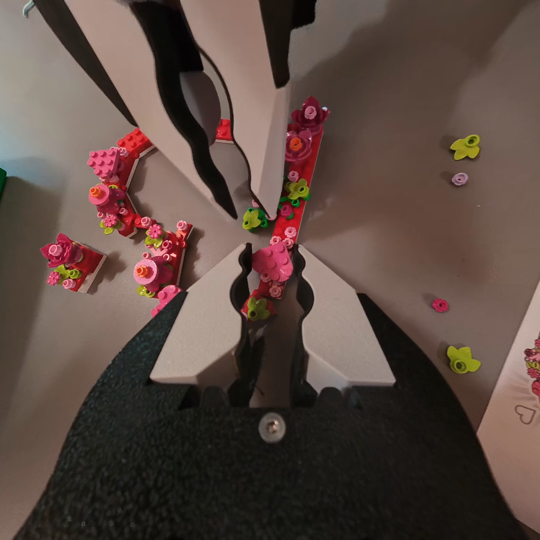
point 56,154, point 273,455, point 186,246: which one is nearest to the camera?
point 273,455

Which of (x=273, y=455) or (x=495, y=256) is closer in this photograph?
(x=273, y=455)

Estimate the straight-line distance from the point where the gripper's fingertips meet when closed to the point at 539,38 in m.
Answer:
0.236

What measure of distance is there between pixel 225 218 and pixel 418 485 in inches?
6.37

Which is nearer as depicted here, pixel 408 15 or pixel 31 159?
pixel 408 15

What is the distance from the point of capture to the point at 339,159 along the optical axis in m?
0.164

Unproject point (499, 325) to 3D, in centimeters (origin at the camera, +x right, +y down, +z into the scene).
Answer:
(12.7, 3.1, 12.5)

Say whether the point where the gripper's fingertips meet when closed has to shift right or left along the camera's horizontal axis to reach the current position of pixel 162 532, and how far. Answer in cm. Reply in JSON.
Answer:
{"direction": "left", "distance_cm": 1.8}

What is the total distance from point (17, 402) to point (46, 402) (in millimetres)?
27

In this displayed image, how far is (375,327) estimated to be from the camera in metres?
0.079

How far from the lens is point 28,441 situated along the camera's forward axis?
158mm

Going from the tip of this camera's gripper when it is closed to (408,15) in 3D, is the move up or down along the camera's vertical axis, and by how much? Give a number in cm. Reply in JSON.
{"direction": "up", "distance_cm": 18.8}

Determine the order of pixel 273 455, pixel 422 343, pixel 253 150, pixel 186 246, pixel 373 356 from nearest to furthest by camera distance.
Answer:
pixel 273 455
pixel 373 356
pixel 253 150
pixel 422 343
pixel 186 246

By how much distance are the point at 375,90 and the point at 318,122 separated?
67mm

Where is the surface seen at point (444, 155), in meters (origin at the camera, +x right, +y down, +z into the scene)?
(0.117, -0.077, 0.151)

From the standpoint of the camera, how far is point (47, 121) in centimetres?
23.0

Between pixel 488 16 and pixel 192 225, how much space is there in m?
0.269

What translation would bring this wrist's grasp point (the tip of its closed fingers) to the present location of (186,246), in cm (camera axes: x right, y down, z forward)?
(-6.1, -0.2, 1.4)

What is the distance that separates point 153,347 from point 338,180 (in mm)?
152

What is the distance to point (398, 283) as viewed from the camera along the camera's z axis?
139 millimetres

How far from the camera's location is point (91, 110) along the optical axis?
0.221 m

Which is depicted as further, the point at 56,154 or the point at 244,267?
the point at 56,154

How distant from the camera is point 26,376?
169mm

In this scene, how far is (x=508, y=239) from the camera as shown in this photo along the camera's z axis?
0.438 feet

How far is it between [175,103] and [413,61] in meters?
0.185

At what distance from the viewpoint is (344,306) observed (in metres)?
0.088

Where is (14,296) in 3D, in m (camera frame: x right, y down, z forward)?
(-0.211, 0.022, 0.188)
